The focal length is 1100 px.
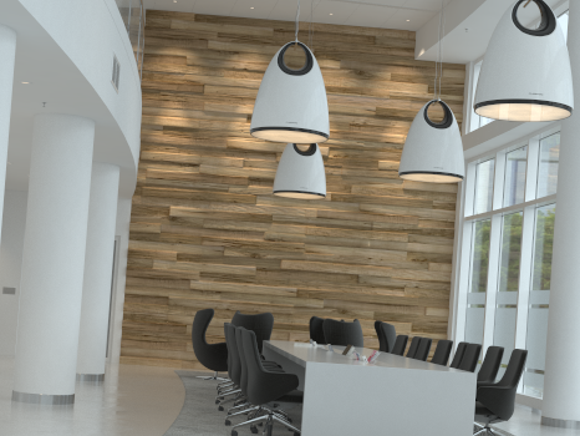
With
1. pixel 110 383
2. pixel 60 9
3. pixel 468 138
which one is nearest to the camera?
pixel 60 9

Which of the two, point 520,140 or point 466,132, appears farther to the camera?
point 466,132

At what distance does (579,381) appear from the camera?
44.0 feet

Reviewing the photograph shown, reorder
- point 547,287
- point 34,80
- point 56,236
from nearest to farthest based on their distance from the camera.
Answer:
point 34,80 < point 56,236 < point 547,287

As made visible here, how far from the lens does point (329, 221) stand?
20971 millimetres

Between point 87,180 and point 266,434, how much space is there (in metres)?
3.80

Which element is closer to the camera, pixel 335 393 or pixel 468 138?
pixel 335 393

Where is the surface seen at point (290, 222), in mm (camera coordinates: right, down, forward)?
(11, 91, 20938)

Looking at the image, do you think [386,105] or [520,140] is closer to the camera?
[520,140]

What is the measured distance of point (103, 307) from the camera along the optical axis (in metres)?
15.6

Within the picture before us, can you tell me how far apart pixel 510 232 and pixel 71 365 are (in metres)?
9.29

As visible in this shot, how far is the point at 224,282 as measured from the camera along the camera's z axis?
20.8 m

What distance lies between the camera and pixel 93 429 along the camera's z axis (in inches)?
379

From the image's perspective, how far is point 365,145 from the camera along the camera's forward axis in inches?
831

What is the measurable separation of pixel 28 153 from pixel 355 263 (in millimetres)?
7595

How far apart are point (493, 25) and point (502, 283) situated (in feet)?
14.1

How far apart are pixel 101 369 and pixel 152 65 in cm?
740

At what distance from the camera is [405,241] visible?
20.9 metres

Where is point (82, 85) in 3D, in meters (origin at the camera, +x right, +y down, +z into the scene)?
(-1.91, -1.21, 10.25)

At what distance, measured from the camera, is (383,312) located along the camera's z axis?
68.5 feet

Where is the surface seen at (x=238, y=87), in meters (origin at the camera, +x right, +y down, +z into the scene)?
(-0.98, -2.45, 21.10)

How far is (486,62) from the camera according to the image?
32.5 feet

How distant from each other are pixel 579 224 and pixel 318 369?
5429 millimetres
